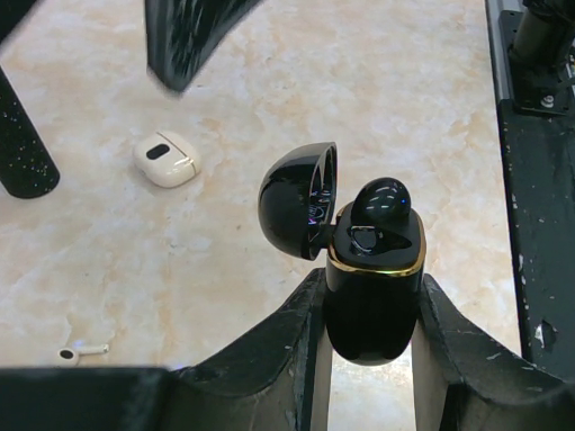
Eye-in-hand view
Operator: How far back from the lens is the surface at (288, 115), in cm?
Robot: It's 48.0 centimeters away.
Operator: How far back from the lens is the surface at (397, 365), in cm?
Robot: It's 32.2 centimeters away.
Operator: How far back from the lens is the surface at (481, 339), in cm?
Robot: It's 8.7 centimeters away.
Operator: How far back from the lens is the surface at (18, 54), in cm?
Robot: It's 53.9 centimeters away.
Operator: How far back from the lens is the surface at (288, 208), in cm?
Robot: It's 10.5 centimeters away.
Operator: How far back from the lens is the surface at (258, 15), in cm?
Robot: It's 59.1 centimeters away.
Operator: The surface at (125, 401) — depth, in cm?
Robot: The depth is 3.5 centimeters.
